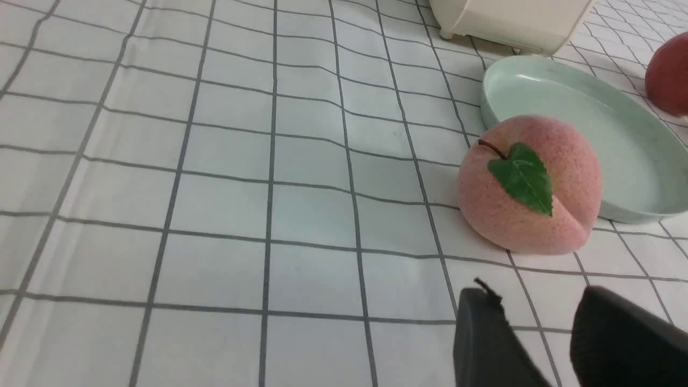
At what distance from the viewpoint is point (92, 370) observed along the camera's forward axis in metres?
0.183

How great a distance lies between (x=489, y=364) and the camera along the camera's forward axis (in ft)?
0.282

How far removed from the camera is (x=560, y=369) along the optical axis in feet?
0.775

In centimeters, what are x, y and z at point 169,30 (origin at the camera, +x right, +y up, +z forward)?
(-12.6, 11.9, 34.5)

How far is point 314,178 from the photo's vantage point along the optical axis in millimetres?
281

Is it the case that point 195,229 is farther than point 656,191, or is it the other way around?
point 656,191

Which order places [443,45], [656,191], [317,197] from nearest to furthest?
1. [317,197]
2. [656,191]
3. [443,45]

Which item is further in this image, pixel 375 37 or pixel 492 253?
pixel 375 37

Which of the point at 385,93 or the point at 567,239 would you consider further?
the point at 385,93

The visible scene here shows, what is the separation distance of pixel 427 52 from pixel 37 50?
0.296m

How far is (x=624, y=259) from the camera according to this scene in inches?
12.27

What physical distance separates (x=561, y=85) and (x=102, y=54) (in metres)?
0.373

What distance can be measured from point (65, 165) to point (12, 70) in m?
0.084

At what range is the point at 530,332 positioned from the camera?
248mm

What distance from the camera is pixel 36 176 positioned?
9.27 inches

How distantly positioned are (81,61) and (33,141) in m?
0.078

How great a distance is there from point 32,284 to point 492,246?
226 mm

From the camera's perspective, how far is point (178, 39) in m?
0.341

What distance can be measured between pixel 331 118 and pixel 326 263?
0.120 metres

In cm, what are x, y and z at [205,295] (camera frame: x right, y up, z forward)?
(-6.3, -4.3, 21.4)

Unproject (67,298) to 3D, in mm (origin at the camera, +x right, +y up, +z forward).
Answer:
(-112, -40, 196)

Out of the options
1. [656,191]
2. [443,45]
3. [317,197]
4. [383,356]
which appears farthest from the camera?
[443,45]

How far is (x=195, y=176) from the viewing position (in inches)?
10.22
